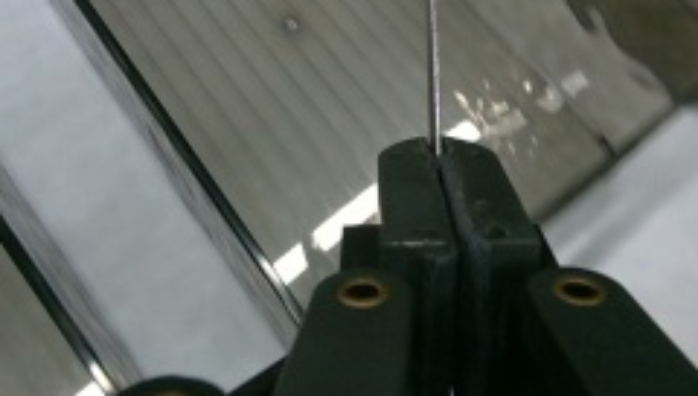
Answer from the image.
camera range to the spot at pixel [460, 164]: 4 inches.
camera range to the spot at pixel [533, 62]: 10 inches.
camera range to the spot at pixel [184, 74]: 10 inches.
camera range to the spot at pixel [27, 147]: 9 inches.
